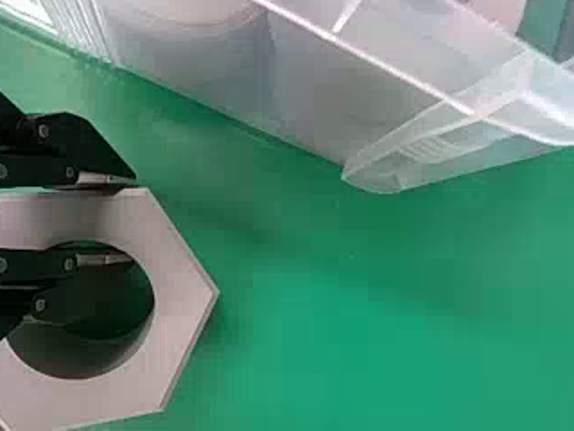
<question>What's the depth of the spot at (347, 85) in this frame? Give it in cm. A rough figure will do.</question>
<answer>14</answer>
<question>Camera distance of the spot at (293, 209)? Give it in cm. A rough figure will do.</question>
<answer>23</answer>
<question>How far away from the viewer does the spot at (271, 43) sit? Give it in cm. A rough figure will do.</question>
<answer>13</answer>
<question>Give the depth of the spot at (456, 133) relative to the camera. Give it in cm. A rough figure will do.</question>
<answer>13</answer>
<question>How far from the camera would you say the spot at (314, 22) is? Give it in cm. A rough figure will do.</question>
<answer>10</answer>
